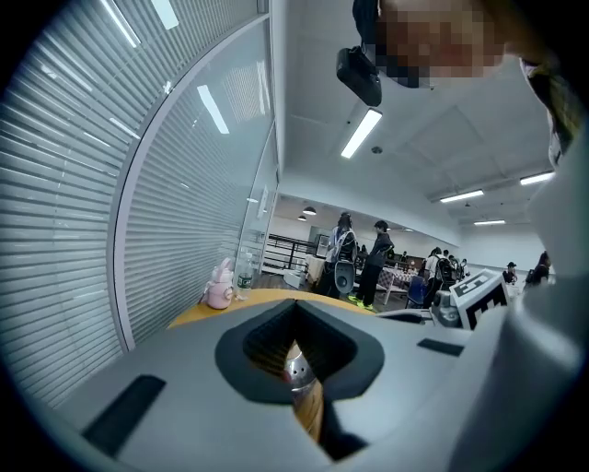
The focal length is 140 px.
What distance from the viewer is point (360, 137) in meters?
1.860

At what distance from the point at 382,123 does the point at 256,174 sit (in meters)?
2.851

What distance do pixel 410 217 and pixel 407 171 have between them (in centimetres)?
155.7

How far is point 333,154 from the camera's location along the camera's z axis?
3.551 meters

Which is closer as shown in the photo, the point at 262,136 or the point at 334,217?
the point at 262,136

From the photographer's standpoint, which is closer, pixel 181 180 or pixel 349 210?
pixel 181 180

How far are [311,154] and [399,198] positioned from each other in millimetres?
3141

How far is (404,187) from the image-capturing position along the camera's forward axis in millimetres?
3797

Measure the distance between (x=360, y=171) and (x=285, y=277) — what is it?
362.6cm

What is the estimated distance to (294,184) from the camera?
3.561 meters

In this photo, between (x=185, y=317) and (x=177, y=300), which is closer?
(x=185, y=317)

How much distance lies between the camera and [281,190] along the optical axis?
3524 mm

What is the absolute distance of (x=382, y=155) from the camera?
9.995 ft

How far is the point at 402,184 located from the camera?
3785mm

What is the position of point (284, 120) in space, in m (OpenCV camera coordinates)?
(-0.159, -1.804, 1.845)

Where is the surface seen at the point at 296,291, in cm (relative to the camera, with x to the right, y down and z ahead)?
(1.3, 38.1, 87.2)

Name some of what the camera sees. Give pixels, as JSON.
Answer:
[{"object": "kettle", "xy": [296, 371]}]

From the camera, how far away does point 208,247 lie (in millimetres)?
752
